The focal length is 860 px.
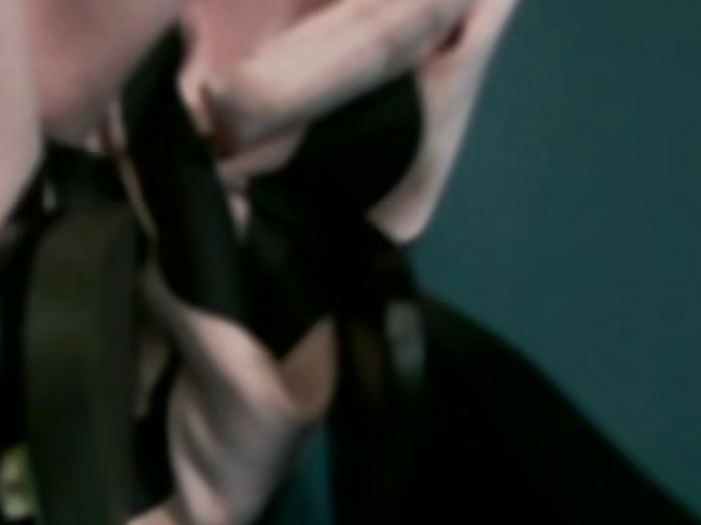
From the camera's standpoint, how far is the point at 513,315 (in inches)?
4.90

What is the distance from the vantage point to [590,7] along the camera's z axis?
0.124 m

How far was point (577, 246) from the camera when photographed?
0.405 ft

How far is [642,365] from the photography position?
0.398ft

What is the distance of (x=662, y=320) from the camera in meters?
0.121

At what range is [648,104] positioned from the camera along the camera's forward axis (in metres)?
0.122

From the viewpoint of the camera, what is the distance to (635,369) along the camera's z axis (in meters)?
0.122

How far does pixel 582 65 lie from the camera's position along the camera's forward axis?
0.124 metres
